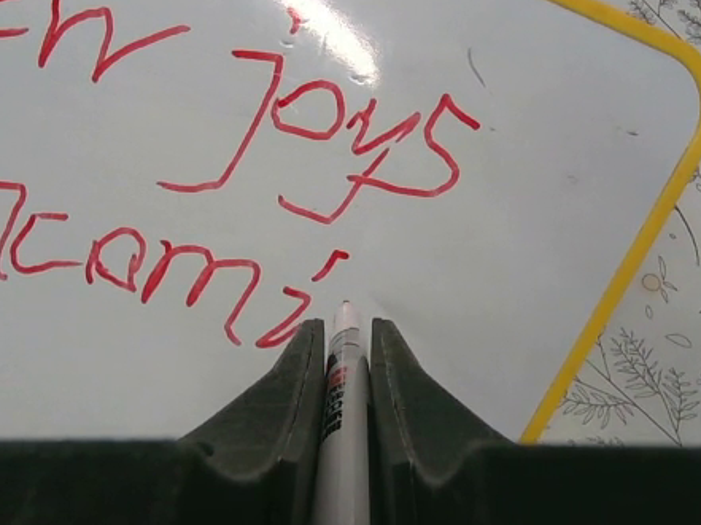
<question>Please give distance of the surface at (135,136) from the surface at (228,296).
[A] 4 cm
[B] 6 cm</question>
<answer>[B]</answer>
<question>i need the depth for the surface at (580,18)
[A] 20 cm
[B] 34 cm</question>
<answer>[A]</answer>
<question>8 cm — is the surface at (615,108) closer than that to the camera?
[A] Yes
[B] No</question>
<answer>[B]</answer>
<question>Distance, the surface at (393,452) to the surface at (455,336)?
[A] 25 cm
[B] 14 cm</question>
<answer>[B]</answer>
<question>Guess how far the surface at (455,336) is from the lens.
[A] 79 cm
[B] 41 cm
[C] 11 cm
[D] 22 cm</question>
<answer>[D]</answer>
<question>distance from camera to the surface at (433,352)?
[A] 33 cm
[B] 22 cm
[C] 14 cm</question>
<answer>[B]</answer>
